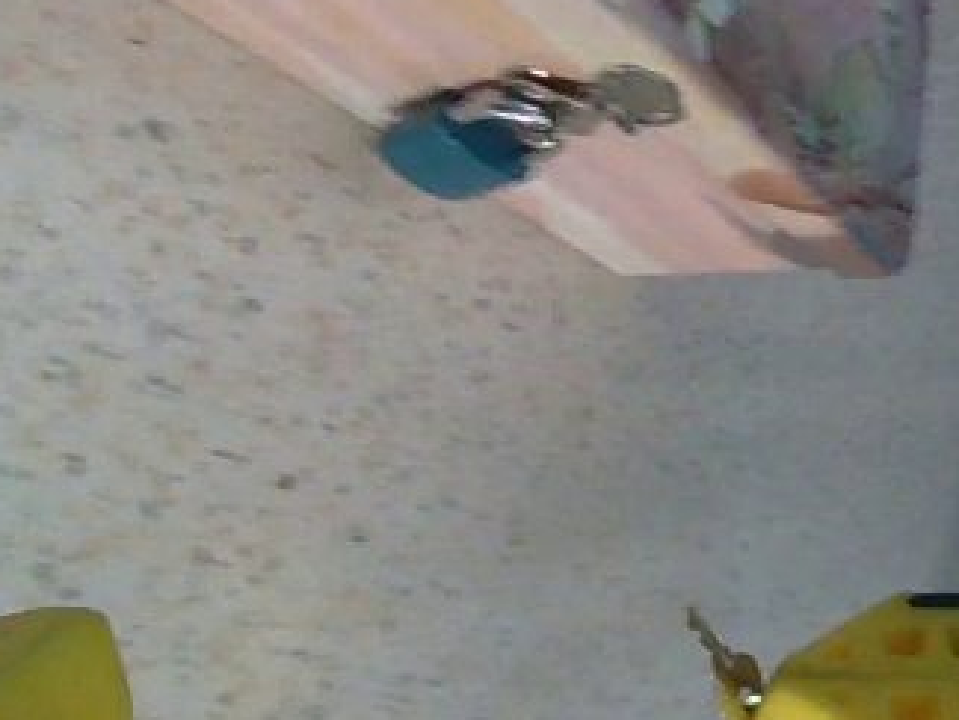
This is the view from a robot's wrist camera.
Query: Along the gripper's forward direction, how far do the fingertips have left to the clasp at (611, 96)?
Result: 5 inches
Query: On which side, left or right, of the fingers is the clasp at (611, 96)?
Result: left
